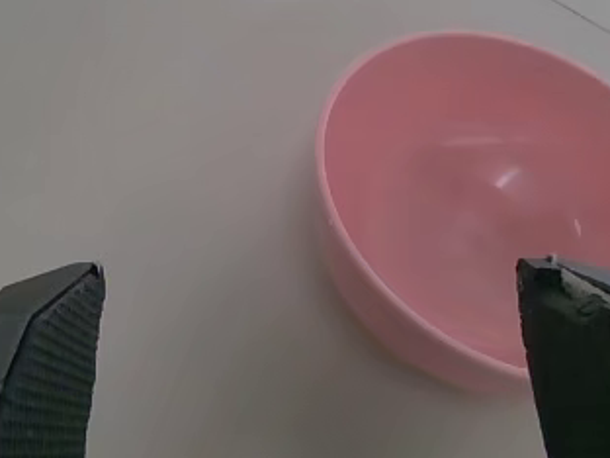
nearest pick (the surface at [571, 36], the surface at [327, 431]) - the surface at [327, 431]
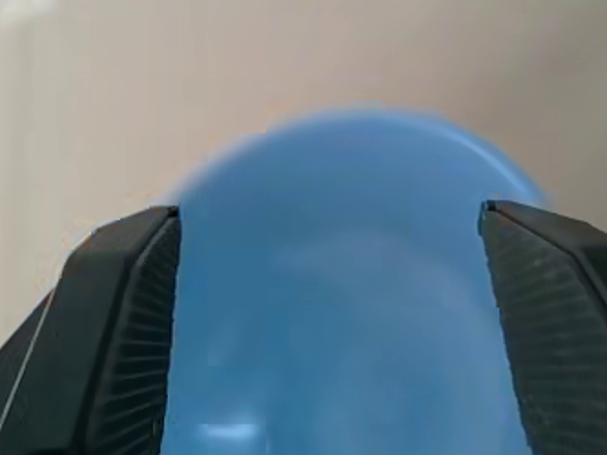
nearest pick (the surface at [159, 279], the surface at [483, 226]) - the surface at [159, 279]
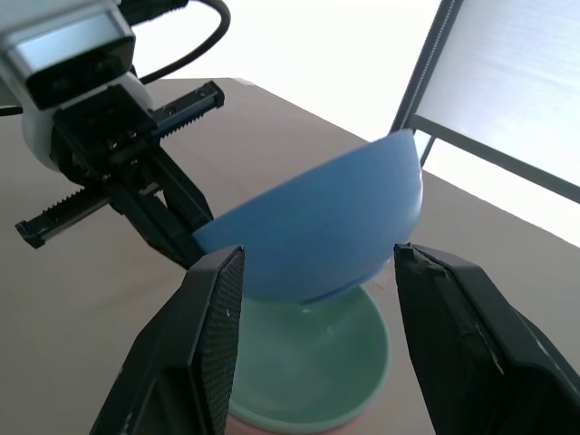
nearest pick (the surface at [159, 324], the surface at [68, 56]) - the surface at [159, 324]
